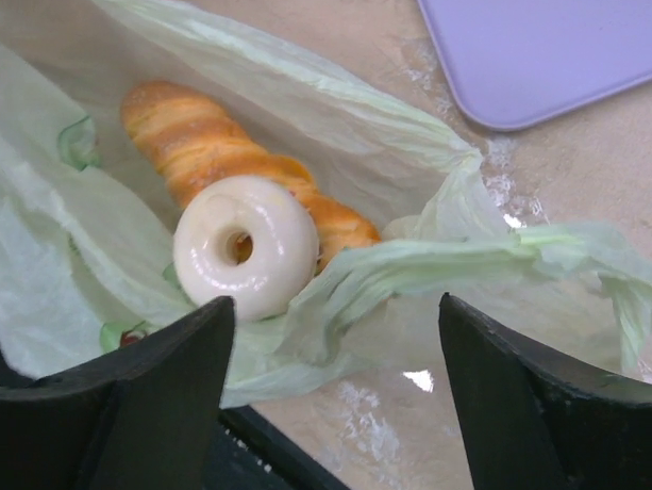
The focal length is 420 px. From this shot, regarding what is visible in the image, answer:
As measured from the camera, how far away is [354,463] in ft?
0.880

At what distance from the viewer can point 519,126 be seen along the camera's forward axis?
0.814ft

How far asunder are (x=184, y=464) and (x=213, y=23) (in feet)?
0.557

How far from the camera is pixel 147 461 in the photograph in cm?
8.2

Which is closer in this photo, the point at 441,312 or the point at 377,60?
the point at 441,312

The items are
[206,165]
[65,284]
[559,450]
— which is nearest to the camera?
[559,450]

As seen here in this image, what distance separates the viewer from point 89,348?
21.5 centimetres

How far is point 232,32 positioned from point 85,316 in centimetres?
15.5

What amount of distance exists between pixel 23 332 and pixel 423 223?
0.212 meters

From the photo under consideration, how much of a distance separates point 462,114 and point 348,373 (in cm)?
17.8

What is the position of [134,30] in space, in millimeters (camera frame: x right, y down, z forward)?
(-89, -100, 198)

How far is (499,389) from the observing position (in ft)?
0.300

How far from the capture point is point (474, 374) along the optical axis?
0.108 meters

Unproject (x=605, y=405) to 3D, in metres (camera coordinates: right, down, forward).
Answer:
(0.038, 0.022, 0.054)

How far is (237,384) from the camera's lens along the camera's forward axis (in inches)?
9.03

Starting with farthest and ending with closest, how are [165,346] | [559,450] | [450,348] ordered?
[450,348]
[165,346]
[559,450]

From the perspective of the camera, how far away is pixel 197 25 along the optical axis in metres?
0.182

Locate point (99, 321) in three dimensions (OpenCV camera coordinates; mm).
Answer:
(-115, 39, 214)

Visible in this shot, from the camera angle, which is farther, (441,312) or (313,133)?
(313,133)

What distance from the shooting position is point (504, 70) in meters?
0.256

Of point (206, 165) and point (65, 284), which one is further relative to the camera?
point (206, 165)

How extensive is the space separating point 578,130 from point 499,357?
8.24 inches

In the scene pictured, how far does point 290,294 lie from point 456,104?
16.6 centimetres
